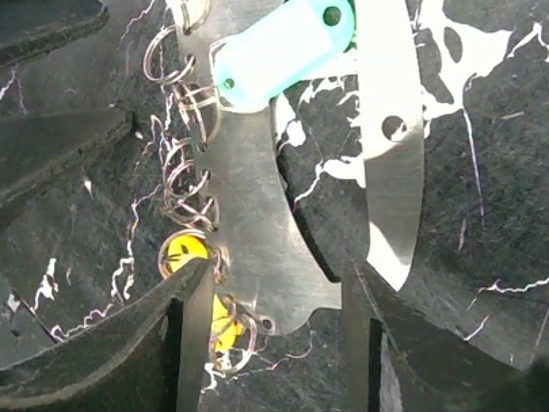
| point column 490, row 286 depth value (cm) | 17.2 |
| depth to point column 270, row 136 (cm) | 19.8 |
| distance camera to point column 515, row 325 (cm) | 17.1 |
| point column 401, row 319 depth from viewpoint (cm) | 10.0 |
| depth of point column 392, row 392 (cm) | 7.5 |
